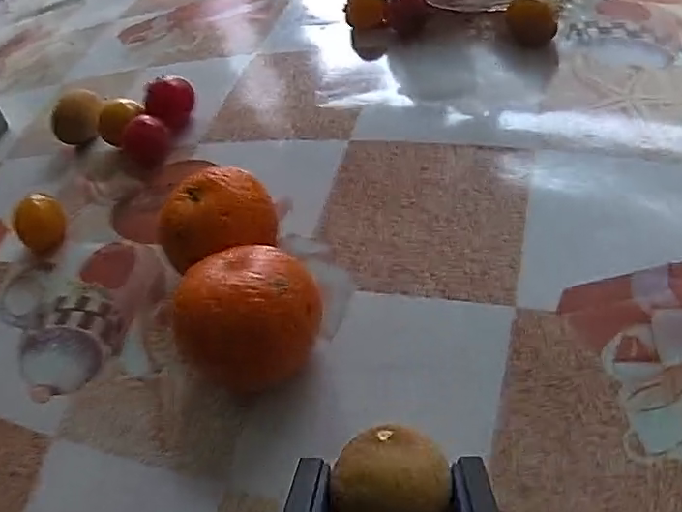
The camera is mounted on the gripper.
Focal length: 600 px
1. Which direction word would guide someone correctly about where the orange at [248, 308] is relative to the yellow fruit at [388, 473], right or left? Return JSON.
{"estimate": "left"}
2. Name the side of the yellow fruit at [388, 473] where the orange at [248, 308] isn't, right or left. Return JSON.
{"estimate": "right"}
